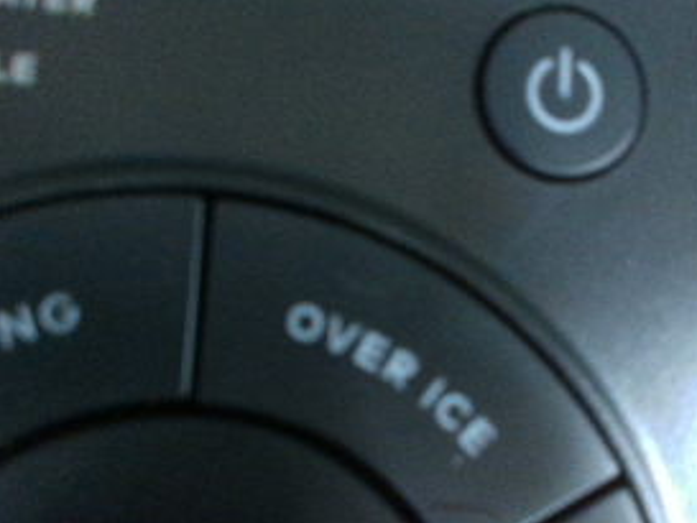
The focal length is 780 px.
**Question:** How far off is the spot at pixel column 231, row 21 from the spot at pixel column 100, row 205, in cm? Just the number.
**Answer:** 1.4

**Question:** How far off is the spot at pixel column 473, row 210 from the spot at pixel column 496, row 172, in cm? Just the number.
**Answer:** 0.3

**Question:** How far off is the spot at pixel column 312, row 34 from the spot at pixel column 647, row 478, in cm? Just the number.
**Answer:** 3.7

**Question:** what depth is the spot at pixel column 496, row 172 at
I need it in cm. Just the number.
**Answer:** 5.3

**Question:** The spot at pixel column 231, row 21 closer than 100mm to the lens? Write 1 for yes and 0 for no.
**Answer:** 1

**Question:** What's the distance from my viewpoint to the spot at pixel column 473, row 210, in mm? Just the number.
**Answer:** 52

